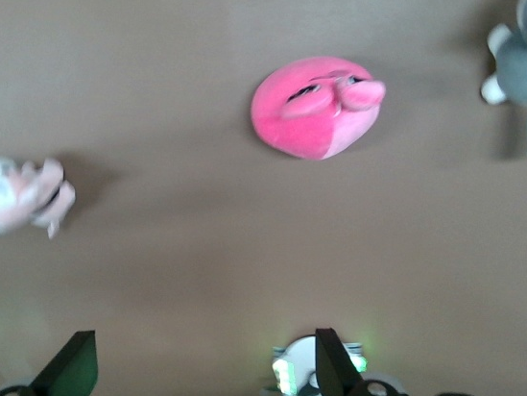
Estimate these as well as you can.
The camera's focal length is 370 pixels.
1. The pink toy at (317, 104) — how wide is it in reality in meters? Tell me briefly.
The pink toy at (317, 104): about 0.179 meters.
